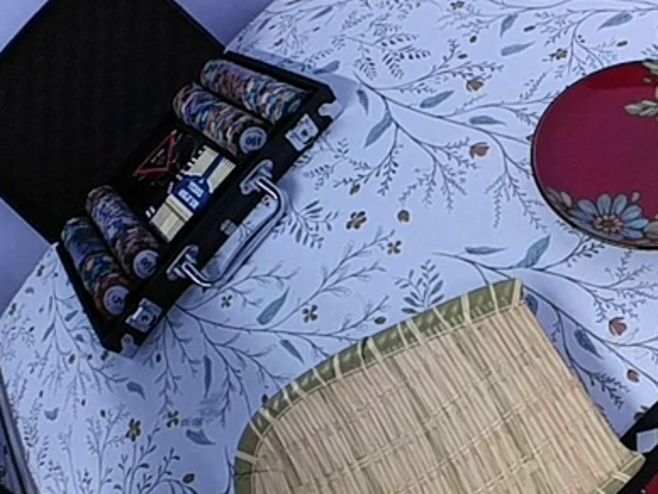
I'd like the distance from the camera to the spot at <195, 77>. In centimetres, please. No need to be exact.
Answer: 63 cm.
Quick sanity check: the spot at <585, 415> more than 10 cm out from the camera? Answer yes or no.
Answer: Yes.
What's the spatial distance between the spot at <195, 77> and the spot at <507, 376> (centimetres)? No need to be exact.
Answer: 50 cm.
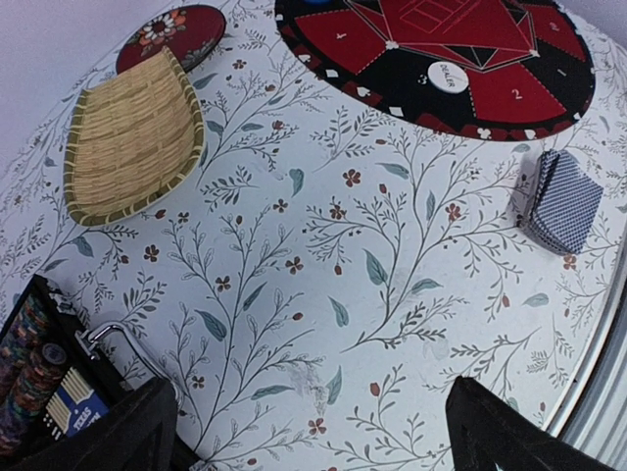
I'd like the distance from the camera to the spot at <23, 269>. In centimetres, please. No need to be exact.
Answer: 29 cm.
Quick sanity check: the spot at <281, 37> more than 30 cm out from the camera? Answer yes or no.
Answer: Yes.
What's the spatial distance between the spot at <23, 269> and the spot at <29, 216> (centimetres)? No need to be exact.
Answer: 7 cm.
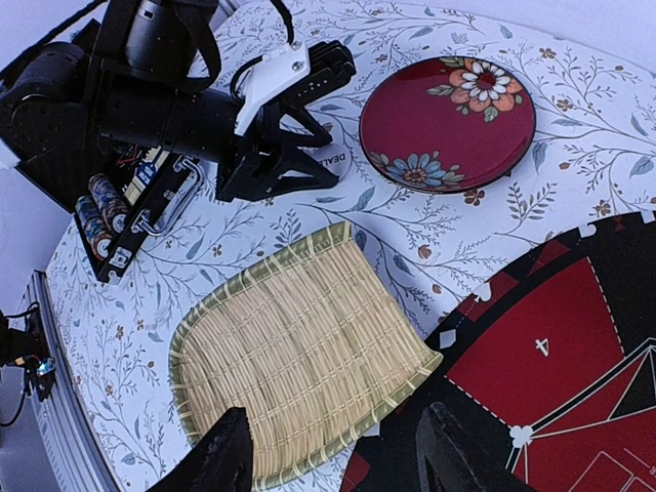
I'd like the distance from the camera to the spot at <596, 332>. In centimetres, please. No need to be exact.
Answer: 18 cm.
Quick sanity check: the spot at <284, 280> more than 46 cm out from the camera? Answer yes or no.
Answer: No.
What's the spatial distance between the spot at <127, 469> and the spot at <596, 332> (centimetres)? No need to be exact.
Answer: 48 cm.
